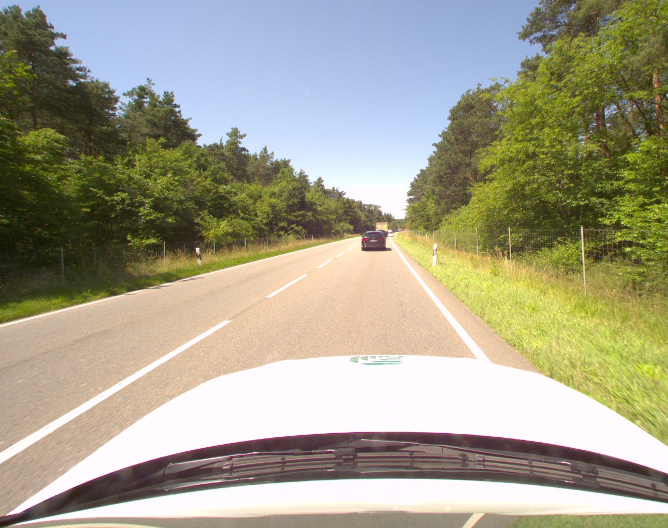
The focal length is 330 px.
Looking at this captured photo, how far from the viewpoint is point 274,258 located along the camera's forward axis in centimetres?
2003

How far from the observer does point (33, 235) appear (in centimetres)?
1489

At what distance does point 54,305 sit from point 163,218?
58.3 feet

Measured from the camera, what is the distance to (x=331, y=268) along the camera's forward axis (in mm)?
13722

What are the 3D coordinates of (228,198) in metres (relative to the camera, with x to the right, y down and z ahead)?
(-13.47, -8.49, 44.55)

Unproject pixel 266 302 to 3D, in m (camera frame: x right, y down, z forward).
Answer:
(-1.39, 0.79, 7.47)

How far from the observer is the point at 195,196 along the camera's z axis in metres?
32.0

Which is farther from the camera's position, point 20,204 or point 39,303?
point 20,204

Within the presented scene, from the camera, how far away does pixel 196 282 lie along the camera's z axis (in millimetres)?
11278

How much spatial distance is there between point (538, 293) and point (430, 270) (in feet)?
14.7

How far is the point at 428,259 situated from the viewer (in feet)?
50.1

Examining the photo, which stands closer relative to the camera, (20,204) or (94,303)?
(94,303)

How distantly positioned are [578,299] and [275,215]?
47736 millimetres

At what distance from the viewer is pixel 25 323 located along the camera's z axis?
6699 millimetres

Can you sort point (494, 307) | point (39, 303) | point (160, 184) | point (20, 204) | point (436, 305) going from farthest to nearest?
1. point (160, 184)
2. point (20, 204)
3. point (39, 303)
4. point (436, 305)
5. point (494, 307)

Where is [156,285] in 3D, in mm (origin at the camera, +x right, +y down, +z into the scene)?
(-5189, 585, 10714)

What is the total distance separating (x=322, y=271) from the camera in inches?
510

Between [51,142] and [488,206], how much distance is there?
69.2ft

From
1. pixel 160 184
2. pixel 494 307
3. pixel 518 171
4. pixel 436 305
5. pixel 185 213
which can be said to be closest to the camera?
pixel 494 307

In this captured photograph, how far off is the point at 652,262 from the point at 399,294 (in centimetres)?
655

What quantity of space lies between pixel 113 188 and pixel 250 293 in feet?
67.5

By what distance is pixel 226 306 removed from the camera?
7285 millimetres

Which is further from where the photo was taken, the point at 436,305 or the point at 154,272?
the point at 154,272
